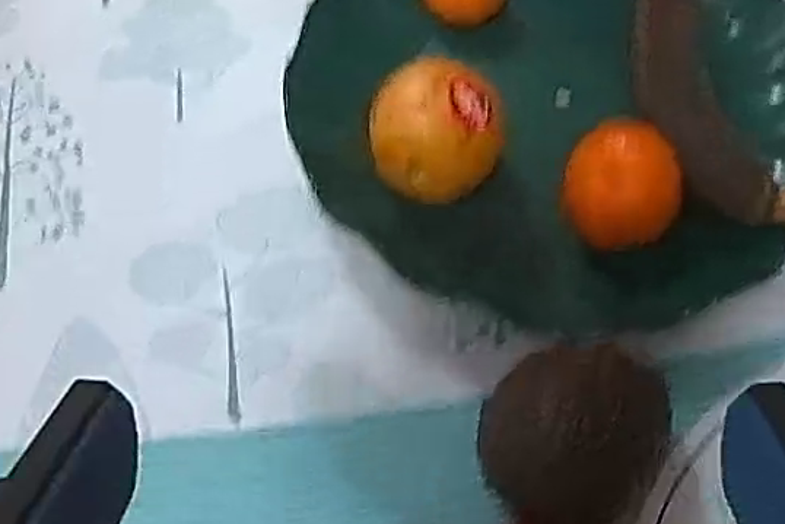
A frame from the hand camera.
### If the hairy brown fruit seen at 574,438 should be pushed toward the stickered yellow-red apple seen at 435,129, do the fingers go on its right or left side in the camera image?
right

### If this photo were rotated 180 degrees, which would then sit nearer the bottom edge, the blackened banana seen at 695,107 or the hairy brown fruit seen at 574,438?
the blackened banana

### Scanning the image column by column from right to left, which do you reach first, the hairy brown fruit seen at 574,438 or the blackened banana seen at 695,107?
the blackened banana

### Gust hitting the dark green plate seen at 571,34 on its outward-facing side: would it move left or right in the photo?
left

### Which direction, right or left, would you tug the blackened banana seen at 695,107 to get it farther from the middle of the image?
right

